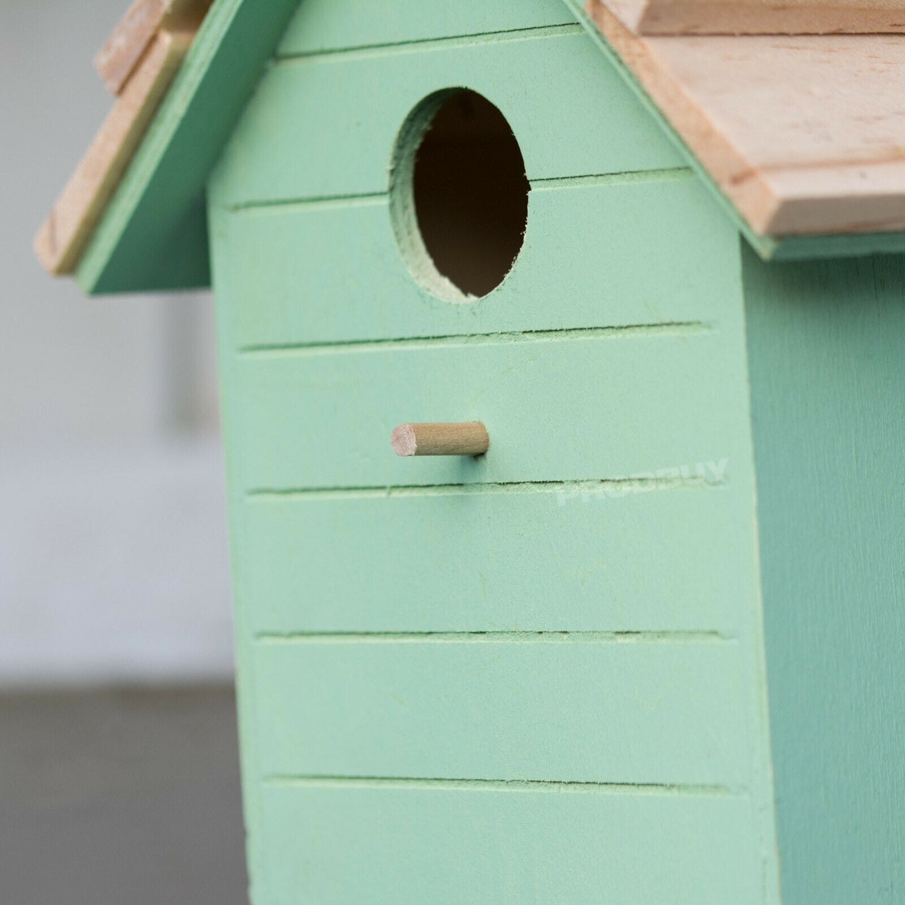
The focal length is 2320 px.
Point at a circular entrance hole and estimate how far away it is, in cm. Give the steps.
Position in the image: (459, 193)
Endpoints: (453, 89), (463, 300)
Apparent size = sqrt((463 - 453)^2 + (300 - 89)^2) = 211 px
Actual size: about 4.6 cm
Depth = focal length * actual size / apparent size = 2320 * 4.6 / 211 = 50.6 cm
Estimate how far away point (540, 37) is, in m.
0.410
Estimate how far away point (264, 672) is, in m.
0.448
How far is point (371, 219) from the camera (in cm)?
43.2
